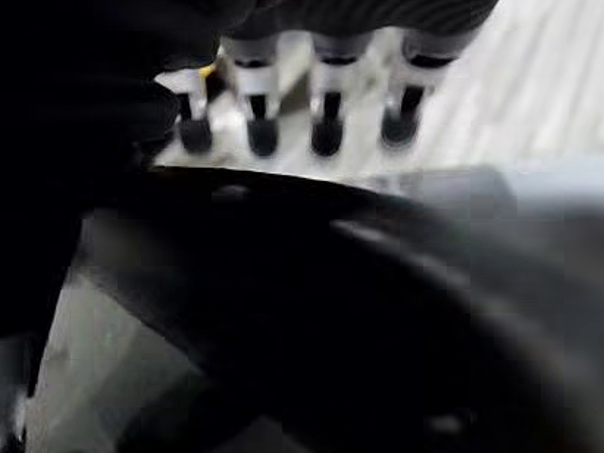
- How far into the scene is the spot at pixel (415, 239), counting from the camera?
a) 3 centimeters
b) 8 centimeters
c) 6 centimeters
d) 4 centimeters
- b)
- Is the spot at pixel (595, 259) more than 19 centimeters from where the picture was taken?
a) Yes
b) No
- b)
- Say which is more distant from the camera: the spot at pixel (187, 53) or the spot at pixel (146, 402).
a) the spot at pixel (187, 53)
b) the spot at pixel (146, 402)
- b)
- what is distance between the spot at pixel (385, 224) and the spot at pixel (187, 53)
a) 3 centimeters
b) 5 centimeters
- b)
